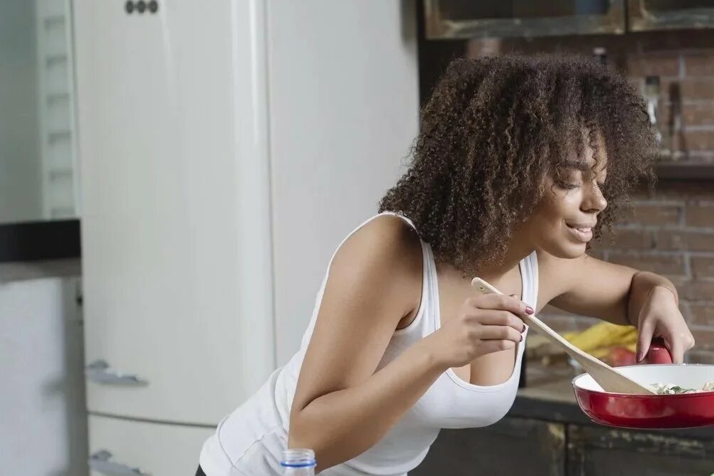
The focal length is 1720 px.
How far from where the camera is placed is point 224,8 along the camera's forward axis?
14.1ft

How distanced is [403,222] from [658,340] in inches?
22.5

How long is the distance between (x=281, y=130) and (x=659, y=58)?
106cm

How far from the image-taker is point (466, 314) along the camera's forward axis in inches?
92.2

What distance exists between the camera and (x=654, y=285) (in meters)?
3.00

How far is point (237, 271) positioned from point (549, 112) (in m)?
1.85

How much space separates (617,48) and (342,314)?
2.38 meters

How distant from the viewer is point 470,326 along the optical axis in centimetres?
234

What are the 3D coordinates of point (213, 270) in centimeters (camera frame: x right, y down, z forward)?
(-36, 8, 432)

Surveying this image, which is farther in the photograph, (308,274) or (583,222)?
(308,274)

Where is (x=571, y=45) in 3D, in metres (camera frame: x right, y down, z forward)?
(0.60, -0.53, 4.76)

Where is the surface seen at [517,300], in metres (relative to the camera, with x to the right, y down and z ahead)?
(0.22, 0.08, 2.31)

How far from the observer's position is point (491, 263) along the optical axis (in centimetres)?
268

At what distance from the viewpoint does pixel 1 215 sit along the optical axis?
15.7 ft

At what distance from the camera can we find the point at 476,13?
15.0ft

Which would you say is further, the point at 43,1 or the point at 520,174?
the point at 43,1

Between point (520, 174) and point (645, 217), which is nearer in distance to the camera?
point (520, 174)

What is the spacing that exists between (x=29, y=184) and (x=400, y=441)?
96.6 inches

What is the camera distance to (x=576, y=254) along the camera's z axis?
260cm

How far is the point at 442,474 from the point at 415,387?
2007mm

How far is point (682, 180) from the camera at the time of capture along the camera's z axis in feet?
15.0
